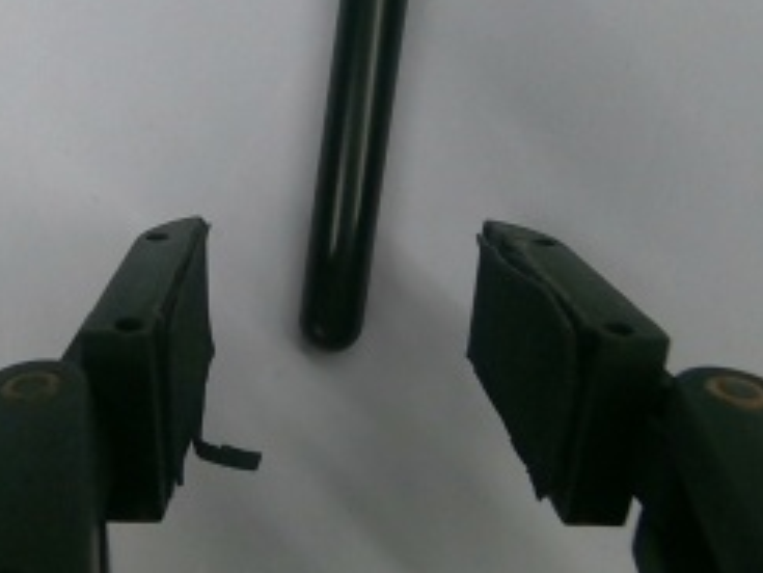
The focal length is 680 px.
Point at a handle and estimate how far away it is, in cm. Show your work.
Location: (353, 119)
Edges: (328, 112), (390, 120)
Span in the image = √((390 − 328)² + (120 − 112)²) = 63 px
True span ≈ 1.1 cm
Depth = focal length × true span / span in the image = 680 × 1.1 / 63 = 11.9 cm
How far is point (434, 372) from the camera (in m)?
0.131
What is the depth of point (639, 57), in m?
0.125
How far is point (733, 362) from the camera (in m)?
0.129
